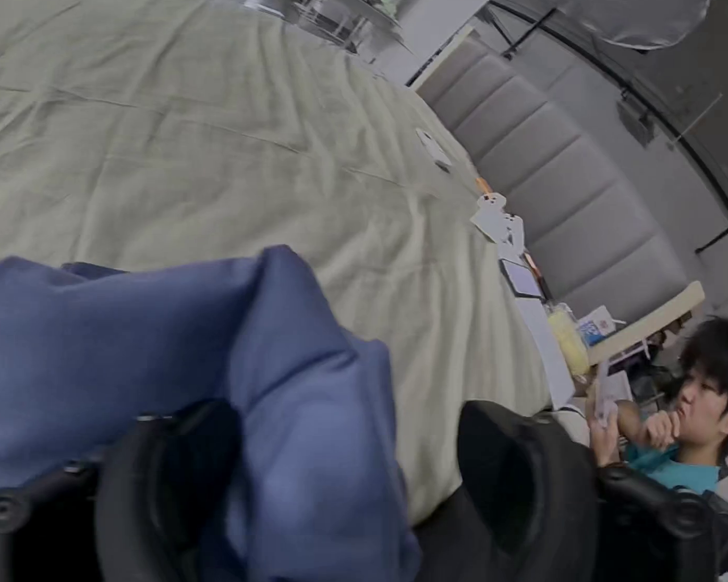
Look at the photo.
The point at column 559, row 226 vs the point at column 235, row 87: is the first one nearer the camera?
no
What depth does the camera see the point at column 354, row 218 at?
about 31.2 cm
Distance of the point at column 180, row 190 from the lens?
about 18.7 cm
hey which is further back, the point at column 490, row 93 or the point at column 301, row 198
the point at column 490, row 93
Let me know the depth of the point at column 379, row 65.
about 262.5 cm
